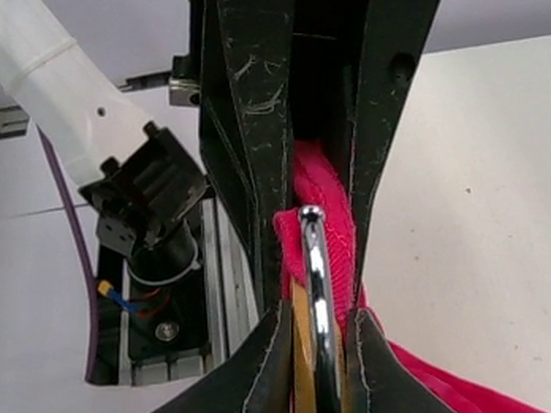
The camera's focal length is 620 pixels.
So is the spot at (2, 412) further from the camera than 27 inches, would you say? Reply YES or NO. NO.
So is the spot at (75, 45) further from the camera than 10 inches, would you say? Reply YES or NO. YES.
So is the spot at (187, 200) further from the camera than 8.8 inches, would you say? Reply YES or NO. YES.
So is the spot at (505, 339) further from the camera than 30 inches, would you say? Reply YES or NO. NO.
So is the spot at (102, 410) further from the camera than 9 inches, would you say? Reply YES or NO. YES.
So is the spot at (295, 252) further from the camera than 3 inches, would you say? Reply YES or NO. YES.
